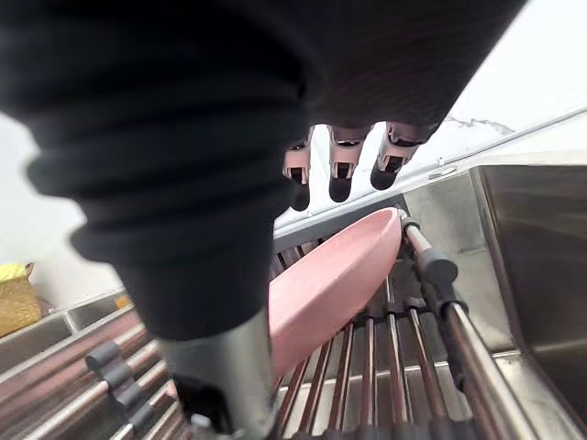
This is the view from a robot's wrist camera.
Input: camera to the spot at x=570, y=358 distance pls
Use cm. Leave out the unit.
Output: 15.8
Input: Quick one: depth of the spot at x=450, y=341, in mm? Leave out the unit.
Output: 89
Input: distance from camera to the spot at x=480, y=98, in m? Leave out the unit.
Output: 0.385
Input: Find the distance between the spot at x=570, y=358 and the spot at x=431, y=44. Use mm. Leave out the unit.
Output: 204
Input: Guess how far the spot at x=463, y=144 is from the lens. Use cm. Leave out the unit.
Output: 40.0
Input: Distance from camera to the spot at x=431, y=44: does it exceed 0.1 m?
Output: No
